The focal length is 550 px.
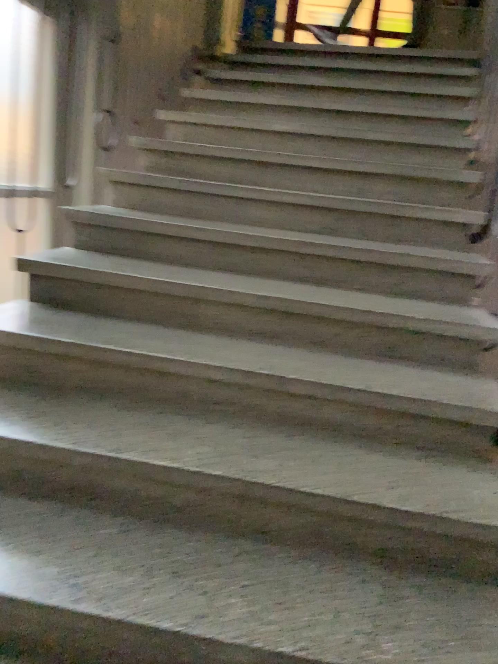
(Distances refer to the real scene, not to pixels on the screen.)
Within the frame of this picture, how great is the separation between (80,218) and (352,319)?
114 cm

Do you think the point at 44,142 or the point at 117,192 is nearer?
the point at 44,142

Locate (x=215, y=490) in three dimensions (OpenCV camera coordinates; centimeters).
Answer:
(-8, 39, 130)

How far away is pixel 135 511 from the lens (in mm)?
1341

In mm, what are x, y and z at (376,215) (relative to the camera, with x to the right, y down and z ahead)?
(534, -456, 2293)

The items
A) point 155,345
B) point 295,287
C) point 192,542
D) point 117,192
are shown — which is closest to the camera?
point 192,542

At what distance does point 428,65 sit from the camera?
3.44 m

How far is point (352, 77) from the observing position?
3.41 m

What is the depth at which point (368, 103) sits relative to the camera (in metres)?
3.12

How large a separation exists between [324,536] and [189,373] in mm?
565

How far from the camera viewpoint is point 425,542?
1270 millimetres

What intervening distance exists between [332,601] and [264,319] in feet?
3.00

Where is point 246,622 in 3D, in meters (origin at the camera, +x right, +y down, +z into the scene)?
(0.00, 0.57, 1.05)

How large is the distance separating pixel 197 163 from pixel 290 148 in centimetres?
47

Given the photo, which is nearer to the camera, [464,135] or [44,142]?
[44,142]

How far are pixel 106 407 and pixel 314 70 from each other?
2827 mm

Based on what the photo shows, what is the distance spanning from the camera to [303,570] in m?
1.21

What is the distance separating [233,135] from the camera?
2.83m

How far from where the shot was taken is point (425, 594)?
1188 mm

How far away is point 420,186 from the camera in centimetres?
245

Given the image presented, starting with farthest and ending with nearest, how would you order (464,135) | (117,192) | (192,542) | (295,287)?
(464,135), (117,192), (295,287), (192,542)

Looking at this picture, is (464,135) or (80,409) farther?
(464,135)

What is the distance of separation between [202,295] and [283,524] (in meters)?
0.81
